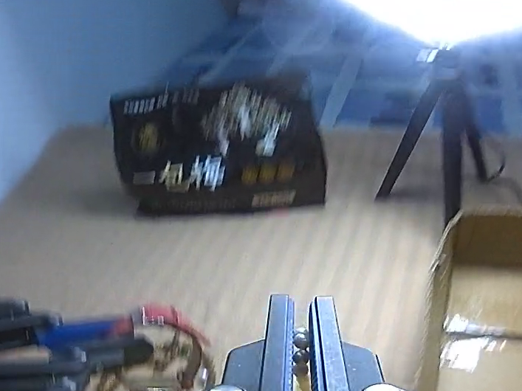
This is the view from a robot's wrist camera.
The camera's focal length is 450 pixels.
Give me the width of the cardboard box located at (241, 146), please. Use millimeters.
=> 145 mm.
